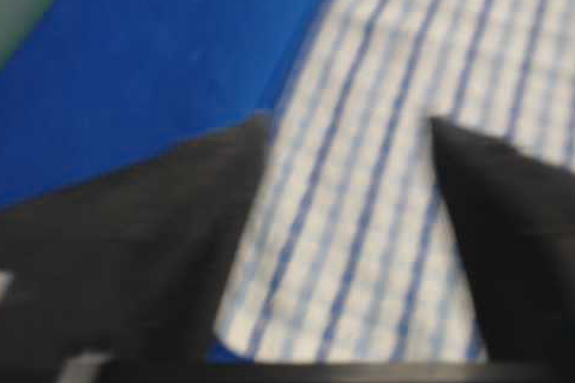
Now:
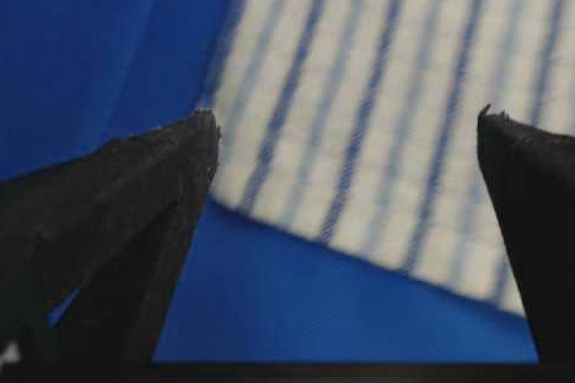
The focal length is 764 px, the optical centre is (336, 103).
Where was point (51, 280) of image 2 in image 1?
on the gripper
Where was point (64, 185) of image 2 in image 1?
on the gripper
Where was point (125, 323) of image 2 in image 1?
on the gripper
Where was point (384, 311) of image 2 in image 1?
out of view
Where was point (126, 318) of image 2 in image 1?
on the gripper
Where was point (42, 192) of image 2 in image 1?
on the gripper
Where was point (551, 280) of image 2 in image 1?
on the gripper
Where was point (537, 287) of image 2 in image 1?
on the gripper
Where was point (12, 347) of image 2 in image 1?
on the gripper
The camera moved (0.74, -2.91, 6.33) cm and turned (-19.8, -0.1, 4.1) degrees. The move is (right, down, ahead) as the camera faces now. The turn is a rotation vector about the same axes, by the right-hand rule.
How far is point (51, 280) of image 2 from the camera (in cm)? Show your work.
Match in image 1: it moves with the camera, so can't triangulate
Depth by eye ≈ 9.4 cm
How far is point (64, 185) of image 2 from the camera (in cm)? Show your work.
Match in image 1: it moves with the camera, so can't triangulate
Depth by eye ≈ 11.3 cm
